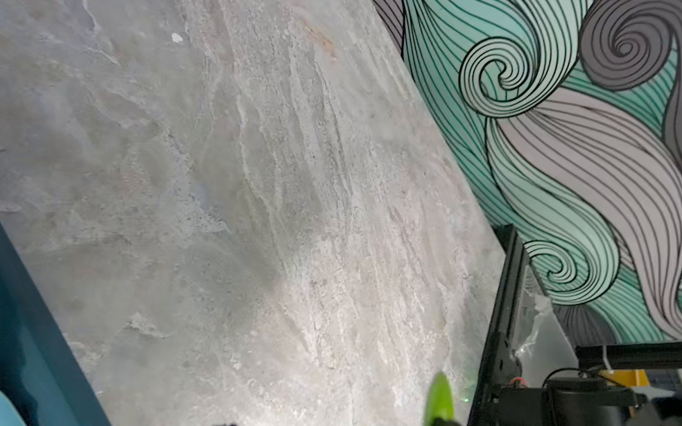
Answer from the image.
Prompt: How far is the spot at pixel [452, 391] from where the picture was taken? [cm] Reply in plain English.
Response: The spot at pixel [452, 391] is at a depth of 41.6 centimetres.

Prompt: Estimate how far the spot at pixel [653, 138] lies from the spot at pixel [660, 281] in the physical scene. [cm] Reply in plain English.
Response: The real-world distance between the spot at pixel [660, 281] and the spot at pixel [653, 138] is approximately 23.5 centimetres.

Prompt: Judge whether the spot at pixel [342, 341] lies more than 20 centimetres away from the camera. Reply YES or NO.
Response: YES.

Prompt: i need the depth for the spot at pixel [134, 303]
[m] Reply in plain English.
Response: Measured from the camera, the spot at pixel [134, 303] is 0.219 metres away.

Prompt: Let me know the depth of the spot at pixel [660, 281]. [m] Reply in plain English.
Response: Seen from the camera, the spot at pixel [660, 281] lies at a depth of 0.632 metres.

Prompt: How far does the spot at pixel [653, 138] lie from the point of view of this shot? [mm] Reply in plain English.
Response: The spot at pixel [653, 138] sits 532 millimetres from the camera.

